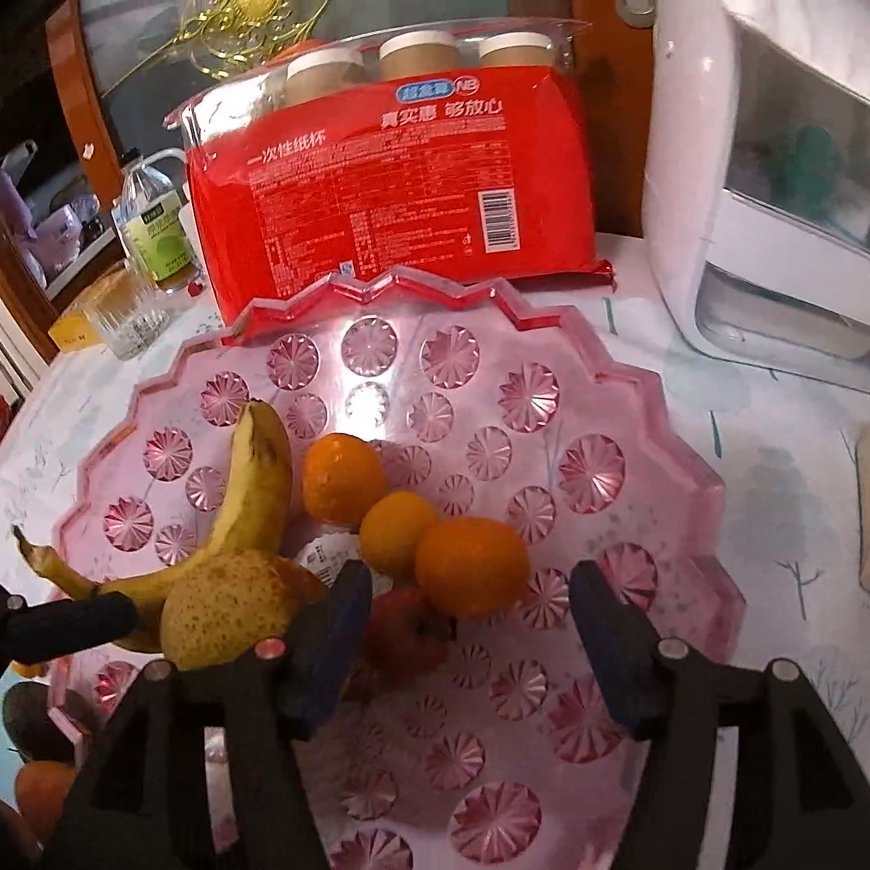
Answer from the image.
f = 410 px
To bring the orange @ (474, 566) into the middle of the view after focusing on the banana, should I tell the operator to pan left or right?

Right.

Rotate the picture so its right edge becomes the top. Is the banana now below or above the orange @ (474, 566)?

Below.

